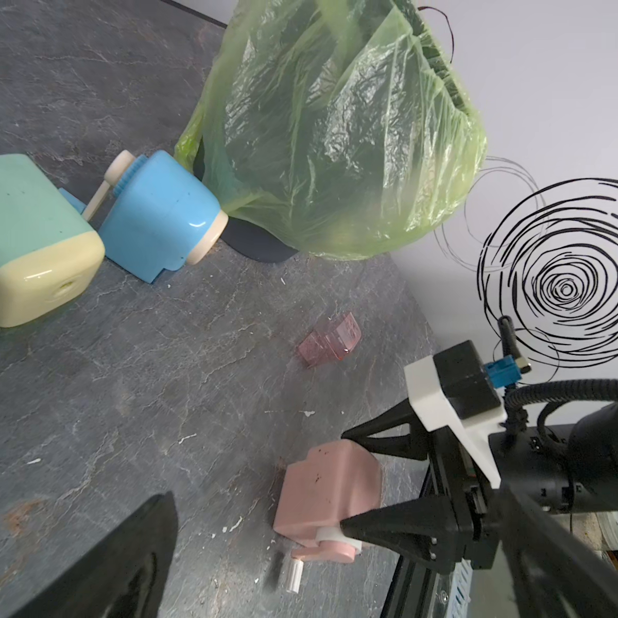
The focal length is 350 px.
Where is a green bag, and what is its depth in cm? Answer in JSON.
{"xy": [336, 123], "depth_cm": 22.0}
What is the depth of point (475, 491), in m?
0.228
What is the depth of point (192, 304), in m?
0.316
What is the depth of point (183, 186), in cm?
24.7
